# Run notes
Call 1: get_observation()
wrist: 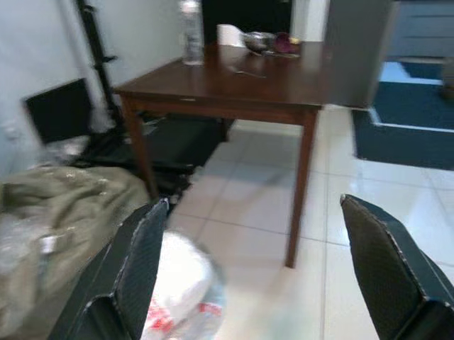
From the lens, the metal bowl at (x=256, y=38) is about 132.6 cm away.
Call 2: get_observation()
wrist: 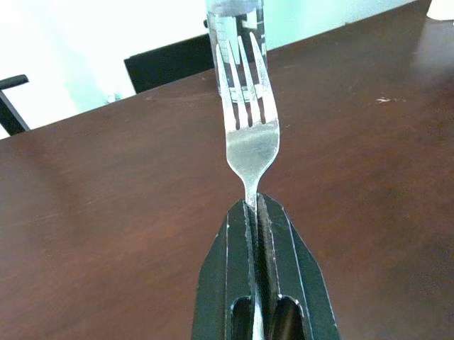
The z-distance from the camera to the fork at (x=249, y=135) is 13.4 cm.
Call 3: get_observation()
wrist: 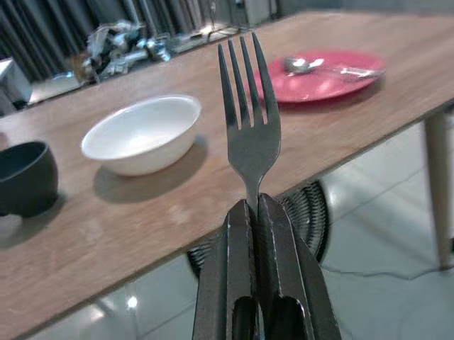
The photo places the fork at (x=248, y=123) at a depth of 13.0 cm.
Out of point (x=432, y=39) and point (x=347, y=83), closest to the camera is point (x=347, y=83).
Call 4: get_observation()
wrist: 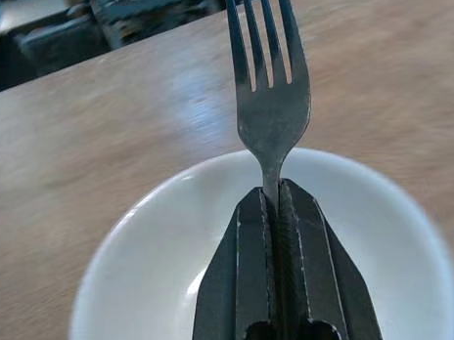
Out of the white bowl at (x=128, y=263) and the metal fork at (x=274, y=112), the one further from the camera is the white bowl.
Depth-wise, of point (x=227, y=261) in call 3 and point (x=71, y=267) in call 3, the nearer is point (x=227, y=261) in call 3.
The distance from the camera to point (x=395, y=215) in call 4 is 18.1 cm.
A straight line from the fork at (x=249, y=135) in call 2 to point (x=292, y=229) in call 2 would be 6.0 cm long.
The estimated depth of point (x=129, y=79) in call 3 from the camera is 79.8 cm.
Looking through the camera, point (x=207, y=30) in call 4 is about 47.8 cm away.
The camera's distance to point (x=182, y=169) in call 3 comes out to 34.7 cm.
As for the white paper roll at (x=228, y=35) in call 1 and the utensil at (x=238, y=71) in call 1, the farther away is the white paper roll.
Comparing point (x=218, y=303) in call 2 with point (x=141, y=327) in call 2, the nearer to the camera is point (x=218, y=303) in call 2.
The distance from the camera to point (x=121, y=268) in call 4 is 19.4 cm.
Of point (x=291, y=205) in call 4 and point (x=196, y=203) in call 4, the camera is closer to point (x=291, y=205) in call 4.
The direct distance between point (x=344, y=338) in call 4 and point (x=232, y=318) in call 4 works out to 1.8 cm.
